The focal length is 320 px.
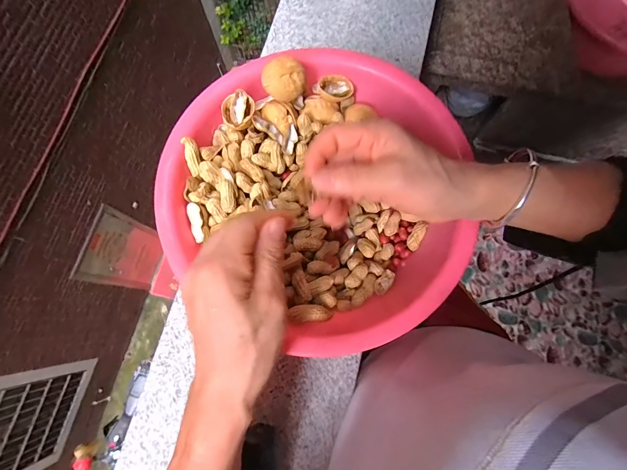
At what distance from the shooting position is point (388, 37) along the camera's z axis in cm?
40.2

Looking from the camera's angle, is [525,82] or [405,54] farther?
[525,82]

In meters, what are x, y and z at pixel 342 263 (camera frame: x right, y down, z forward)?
(0.028, 0.028, 0.311)

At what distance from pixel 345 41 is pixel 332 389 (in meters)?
0.402

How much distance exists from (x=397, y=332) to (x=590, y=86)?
73.8 cm

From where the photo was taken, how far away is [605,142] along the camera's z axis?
68.9cm

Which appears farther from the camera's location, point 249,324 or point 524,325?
point 524,325

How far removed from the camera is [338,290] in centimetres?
30.0

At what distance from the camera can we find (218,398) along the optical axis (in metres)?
0.179

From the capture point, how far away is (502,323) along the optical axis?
4.150ft

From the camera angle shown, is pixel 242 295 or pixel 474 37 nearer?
pixel 242 295

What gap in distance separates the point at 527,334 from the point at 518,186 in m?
1.318

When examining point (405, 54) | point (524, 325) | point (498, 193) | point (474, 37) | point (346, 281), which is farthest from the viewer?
point (524, 325)

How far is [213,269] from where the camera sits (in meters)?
0.170

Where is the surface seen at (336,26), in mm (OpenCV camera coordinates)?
(29, -264, 407)

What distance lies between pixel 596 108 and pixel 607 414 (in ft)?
2.494

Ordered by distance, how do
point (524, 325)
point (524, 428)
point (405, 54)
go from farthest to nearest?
point (524, 325), point (405, 54), point (524, 428)

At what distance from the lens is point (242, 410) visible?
0.179m

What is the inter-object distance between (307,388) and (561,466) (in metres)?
0.213

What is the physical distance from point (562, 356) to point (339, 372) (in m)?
1.367

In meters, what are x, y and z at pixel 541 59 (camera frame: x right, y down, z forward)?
(0.451, -0.348, 0.635)

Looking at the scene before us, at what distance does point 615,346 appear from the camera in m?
1.249

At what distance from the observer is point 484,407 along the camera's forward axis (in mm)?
167
